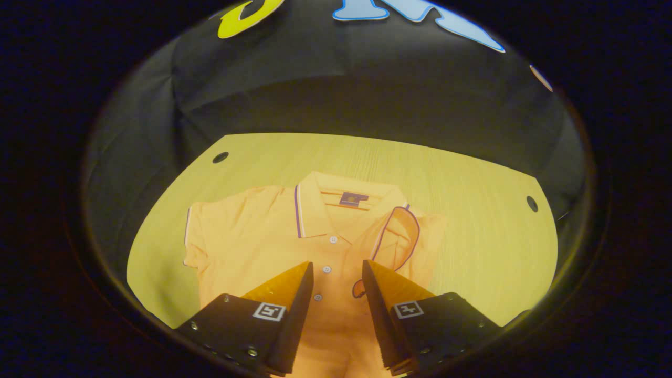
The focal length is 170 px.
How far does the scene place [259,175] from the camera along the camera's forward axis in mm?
311

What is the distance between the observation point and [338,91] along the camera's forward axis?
0.997ft

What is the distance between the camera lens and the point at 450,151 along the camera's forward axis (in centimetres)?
34.2

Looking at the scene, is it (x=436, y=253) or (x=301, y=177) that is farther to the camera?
(x=301, y=177)

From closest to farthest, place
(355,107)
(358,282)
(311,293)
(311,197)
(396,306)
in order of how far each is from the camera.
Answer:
(396,306)
(311,293)
(358,282)
(311,197)
(355,107)

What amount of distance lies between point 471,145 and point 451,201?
20.2 cm

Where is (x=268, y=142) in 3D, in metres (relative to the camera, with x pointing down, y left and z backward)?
(-0.156, 0.183, -0.407)

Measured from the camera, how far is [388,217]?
0.681 ft

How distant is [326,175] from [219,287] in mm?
266

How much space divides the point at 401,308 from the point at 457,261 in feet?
0.59

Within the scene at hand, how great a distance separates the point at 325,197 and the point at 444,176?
0.792 feet

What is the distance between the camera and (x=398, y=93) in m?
0.27

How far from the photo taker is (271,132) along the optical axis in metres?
0.46

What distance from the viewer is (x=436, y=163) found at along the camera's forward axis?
1.043 ft

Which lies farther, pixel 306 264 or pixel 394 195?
pixel 394 195

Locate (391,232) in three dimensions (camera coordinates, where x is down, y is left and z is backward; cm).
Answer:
(5.9, -7.2, -20.6)

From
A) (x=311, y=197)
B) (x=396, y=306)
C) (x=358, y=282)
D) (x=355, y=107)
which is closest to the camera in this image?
(x=396, y=306)

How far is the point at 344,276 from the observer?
17.4 cm

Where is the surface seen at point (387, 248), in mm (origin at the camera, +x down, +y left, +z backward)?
(79, -63, -194)

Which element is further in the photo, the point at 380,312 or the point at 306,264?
the point at 306,264

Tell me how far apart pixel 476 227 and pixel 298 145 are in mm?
419

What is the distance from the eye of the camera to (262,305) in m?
0.06

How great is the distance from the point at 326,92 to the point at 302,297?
0.40 m
